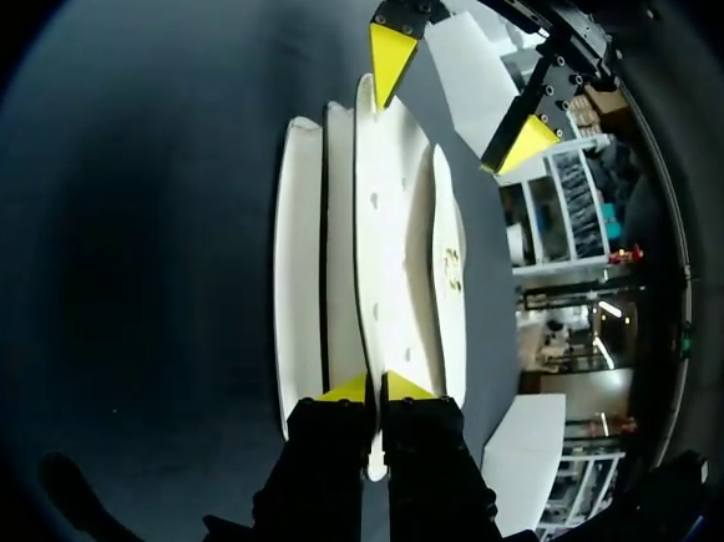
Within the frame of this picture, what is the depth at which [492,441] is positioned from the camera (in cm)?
36.6

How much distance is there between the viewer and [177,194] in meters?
0.10

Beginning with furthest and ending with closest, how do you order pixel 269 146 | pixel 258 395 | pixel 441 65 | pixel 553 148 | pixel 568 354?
pixel 568 354 > pixel 553 148 > pixel 441 65 > pixel 269 146 > pixel 258 395

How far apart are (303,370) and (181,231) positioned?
0.302ft

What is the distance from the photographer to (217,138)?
0.12 m

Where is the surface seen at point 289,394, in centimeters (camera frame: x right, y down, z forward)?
(-3.9, 6.5, 12.6)

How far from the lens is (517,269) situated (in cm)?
207.5

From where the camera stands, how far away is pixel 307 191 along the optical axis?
5.73 inches

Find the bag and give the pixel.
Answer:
(391, 239)

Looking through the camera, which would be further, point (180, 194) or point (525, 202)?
point (525, 202)

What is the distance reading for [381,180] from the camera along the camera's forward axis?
0.393 feet

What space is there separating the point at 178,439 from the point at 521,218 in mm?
2795

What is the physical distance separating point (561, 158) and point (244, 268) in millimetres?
2928

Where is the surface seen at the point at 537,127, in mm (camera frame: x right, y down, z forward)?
(84, -70, 93)

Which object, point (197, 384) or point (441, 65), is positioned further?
point (441, 65)

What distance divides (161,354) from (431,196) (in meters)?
0.17

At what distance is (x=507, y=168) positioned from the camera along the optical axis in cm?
10.9

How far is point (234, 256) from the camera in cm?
12.0
